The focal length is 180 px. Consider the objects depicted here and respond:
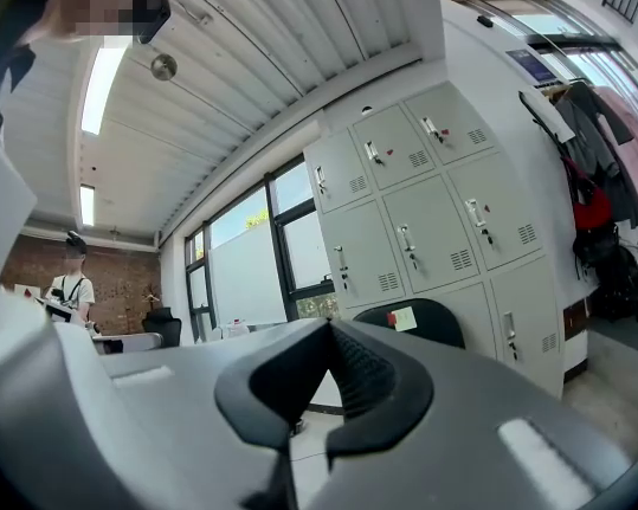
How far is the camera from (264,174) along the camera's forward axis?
2110 mm

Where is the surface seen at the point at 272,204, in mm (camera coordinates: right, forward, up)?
(-543, 1995, 583)

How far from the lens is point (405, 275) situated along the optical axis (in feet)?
2.12

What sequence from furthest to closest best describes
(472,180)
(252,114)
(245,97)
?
(252,114)
(245,97)
(472,180)

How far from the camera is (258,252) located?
2.14 metres

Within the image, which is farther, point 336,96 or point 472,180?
point 336,96

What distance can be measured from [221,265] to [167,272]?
5.587 feet

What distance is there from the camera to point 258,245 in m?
2.15

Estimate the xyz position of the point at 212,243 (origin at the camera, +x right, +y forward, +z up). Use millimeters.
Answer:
(-1812, 2825, 165)

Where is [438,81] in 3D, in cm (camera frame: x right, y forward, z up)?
(97.7, 86.9, 140.9)

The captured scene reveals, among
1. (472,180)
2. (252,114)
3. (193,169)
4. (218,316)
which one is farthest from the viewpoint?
(218,316)

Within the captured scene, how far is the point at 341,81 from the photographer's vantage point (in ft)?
3.96

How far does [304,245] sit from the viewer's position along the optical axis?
5.905 feet

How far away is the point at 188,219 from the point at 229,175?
4.327 feet

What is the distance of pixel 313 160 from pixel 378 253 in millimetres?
603

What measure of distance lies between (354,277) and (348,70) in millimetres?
1904

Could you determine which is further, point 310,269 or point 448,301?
point 310,269

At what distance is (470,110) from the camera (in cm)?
48.0

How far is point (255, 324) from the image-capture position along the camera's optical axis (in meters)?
2.13

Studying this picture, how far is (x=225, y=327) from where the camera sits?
2387 mm

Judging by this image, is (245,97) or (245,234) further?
(245,234)

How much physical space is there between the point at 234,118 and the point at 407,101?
5.716ft

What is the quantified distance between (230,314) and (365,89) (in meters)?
3.17
